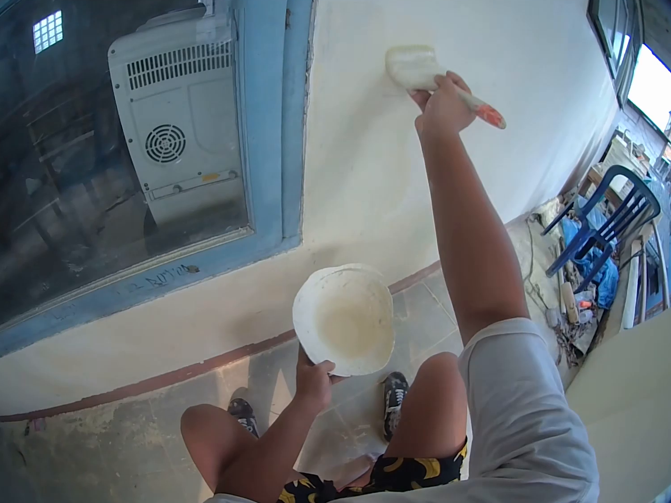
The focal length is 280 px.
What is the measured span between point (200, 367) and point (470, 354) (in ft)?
2.681

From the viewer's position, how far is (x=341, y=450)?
27.78 inches

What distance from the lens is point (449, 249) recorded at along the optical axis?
281 mm

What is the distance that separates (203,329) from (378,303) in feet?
1.403

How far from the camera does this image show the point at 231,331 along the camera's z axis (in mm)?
689

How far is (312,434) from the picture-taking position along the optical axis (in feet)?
2.426

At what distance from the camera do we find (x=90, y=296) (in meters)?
0.331

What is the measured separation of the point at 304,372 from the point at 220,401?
21.14 inches

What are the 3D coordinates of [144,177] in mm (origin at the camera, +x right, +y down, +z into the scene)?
(-451, -179, 518)

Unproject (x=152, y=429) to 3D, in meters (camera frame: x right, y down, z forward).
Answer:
(-0.610, 0.599, 0.622)

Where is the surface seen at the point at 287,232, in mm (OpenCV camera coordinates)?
(-90, -36, 517)

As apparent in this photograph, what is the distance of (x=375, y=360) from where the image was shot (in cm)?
49.2

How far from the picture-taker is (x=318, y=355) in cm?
46.1

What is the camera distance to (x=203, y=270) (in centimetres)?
46.2

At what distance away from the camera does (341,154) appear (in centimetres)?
44.0
